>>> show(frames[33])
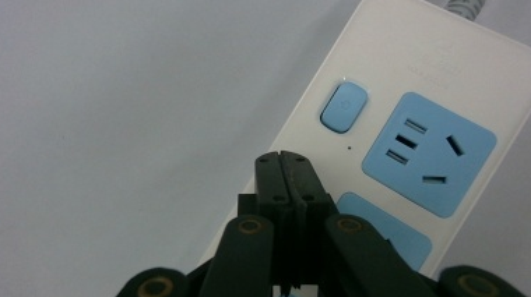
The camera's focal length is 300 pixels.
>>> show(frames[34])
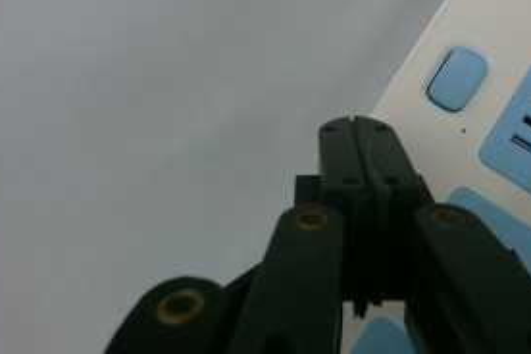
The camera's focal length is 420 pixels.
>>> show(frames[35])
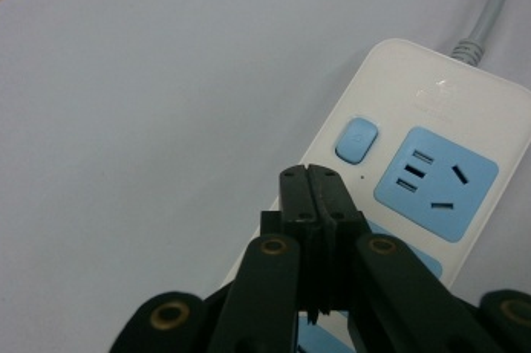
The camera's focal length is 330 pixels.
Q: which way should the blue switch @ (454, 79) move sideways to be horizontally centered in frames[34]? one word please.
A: left
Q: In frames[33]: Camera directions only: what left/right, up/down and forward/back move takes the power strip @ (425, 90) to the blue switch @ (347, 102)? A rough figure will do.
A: 3cm left / 0cm down / 0cm forward
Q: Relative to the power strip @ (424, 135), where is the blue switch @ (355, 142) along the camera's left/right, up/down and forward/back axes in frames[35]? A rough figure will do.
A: 3cm left / 0cm down / 0cm forward
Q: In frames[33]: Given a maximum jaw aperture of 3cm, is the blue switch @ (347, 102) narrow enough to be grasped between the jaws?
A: yes
